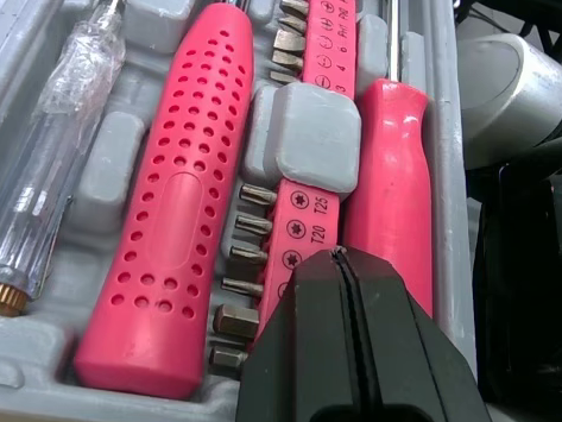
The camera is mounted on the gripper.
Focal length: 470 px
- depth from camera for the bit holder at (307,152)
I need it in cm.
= 11.8
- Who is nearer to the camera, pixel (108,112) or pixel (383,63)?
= pixel (108,112)
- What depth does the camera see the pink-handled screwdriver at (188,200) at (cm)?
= 10.3
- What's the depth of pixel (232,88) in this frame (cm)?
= 12.1
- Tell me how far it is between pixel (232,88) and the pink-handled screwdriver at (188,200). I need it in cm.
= 3.5
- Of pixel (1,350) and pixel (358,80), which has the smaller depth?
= pixel (1,350)
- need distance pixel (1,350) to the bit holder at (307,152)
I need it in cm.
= 7.7
